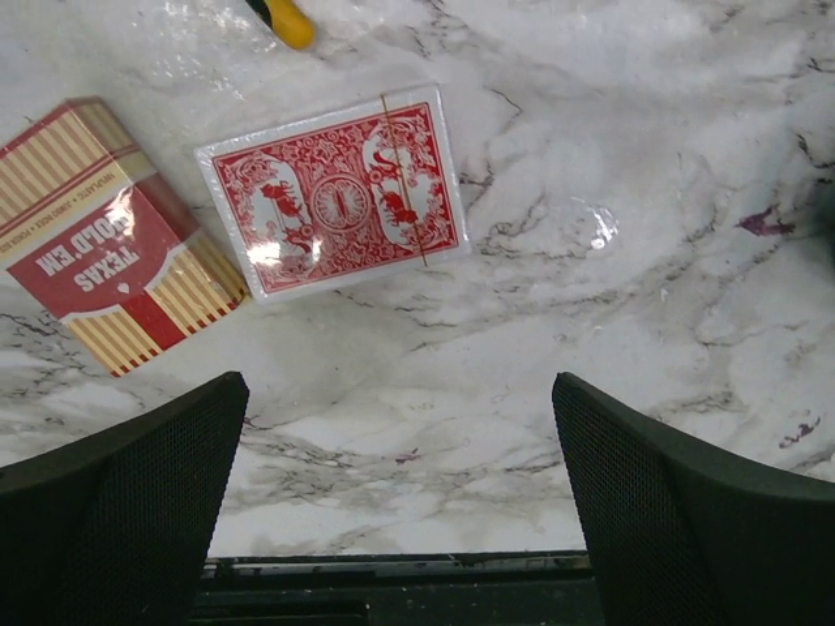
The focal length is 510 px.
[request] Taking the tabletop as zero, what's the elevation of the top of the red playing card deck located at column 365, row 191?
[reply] The top of the red playing card deck located at column 365, row 191 is 0.7 in above the tabletop.
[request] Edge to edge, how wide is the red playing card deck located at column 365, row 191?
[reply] The width across the red playing card deck located at column 365, row 191 works out to 2.5 in.
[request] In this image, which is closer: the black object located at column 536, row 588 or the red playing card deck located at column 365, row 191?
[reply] The nearer to the camera, of the black object located at column 536, row 588 and the red playing card deck located at column 365, row 191, is the red playing card deck.
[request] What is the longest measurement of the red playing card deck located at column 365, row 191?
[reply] Taking its longest dimension, the red playing card deck located at column 365, row 191 measures about 3.5 in.
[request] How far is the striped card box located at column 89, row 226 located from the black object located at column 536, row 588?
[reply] The vector from the striped card box located at column 89, row 226 to the black object located at column 536, row 588 has a length of 12.7 in.
